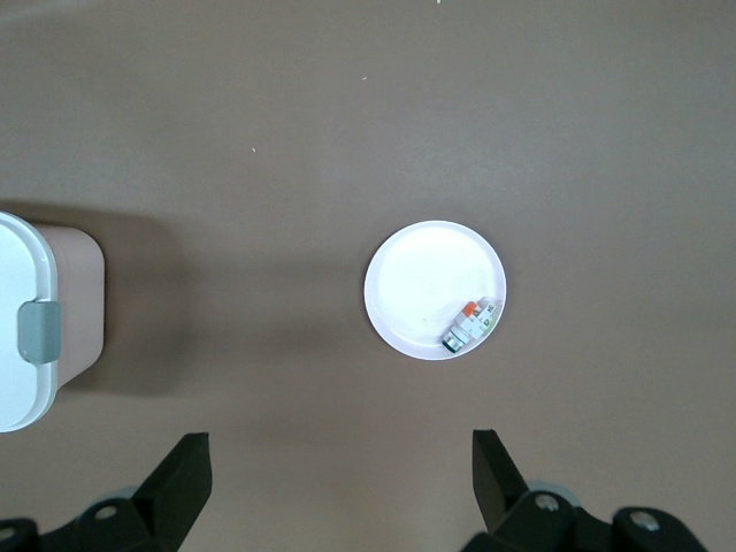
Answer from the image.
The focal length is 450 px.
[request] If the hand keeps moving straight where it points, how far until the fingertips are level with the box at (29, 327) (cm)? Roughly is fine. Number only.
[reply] 29
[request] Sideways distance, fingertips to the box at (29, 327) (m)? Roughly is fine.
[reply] left by 0.34
